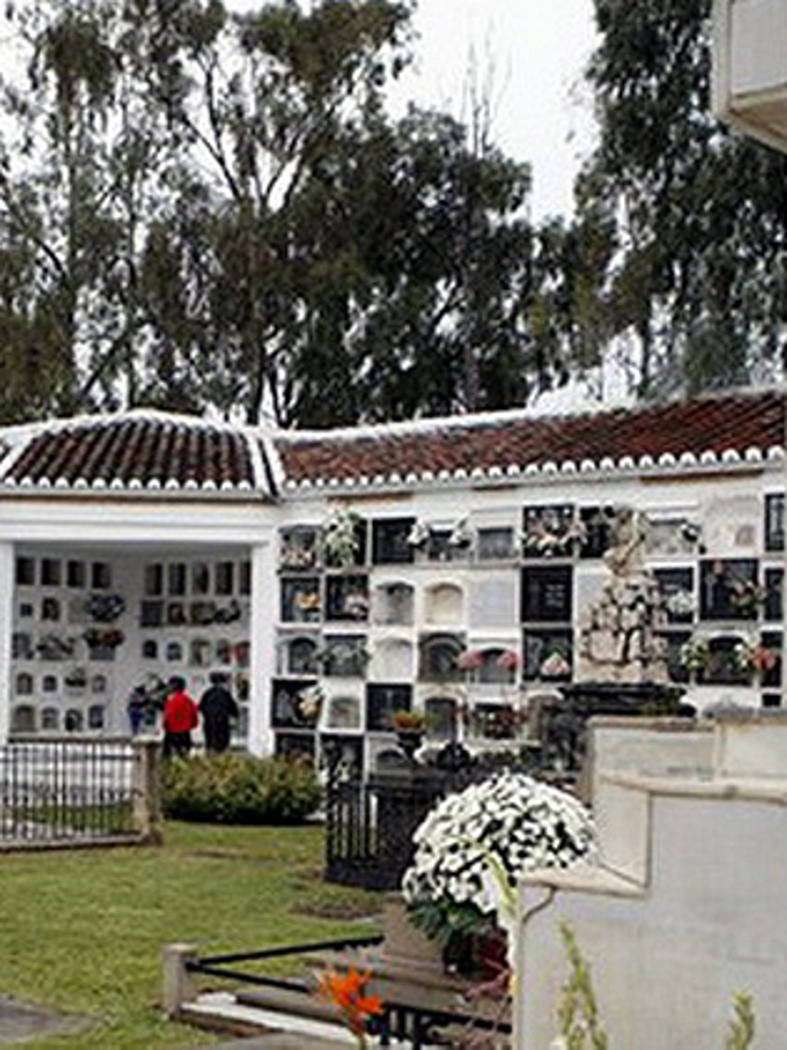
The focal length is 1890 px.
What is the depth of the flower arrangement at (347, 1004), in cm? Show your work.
Edges: (320, 970), (373, 1046)
Physical span ≈ 18.3 cm
Span in the image = √((373 − 320)² + (1046 − 970)²) = 93 px
Distance from the camera = focal length × physical span ÷ span in the image = 1890 × 18.3 ÷ 93 = 371.9 cm
